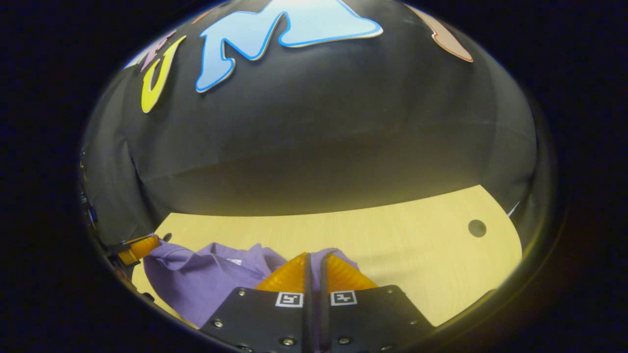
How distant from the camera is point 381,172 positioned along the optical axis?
26.4 centimetres

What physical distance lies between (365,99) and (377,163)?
124mm

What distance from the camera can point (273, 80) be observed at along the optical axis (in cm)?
18.5

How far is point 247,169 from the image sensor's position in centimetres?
28.8

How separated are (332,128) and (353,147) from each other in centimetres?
4.9

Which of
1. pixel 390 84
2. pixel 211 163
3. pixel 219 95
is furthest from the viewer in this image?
pixel 211 163

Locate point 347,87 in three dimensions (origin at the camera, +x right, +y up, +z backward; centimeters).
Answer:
(4.7, 15.1, -18.3)

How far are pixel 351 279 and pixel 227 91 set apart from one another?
0.328m

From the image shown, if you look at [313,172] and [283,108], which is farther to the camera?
[313,172]

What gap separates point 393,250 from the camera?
0.716 ft

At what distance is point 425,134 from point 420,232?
200 mm

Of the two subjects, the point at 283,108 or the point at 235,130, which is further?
the point at 235,130

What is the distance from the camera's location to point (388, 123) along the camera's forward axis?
0.210 m

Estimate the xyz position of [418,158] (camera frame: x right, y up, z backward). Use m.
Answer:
(0.190, 0.047, -0.240)

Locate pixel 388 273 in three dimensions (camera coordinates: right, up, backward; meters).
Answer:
(0.114, -0.163, -0.183)

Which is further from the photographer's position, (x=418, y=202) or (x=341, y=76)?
(x=418, y=202)

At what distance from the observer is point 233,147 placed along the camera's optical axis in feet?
0.859

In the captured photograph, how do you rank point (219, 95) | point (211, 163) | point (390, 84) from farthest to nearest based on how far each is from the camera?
point (211, 163)
point (219, 95)
point (390, 84)

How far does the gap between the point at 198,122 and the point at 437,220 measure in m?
0.541

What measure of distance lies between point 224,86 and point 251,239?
0.352m

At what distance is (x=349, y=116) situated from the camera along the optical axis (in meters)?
0.211

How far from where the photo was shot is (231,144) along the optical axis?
0.847ft

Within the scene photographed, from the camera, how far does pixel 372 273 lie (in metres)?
0.192
